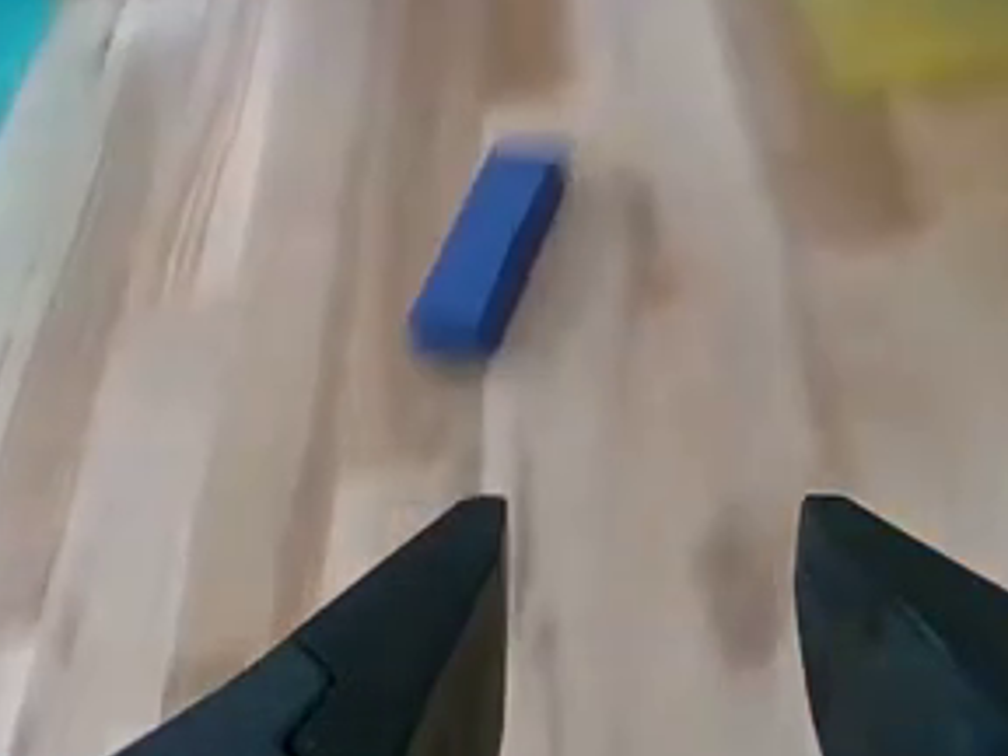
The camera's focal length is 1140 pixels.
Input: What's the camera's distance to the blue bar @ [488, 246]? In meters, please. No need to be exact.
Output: 0.34m.
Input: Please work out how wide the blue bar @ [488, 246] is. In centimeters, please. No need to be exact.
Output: 3cm.
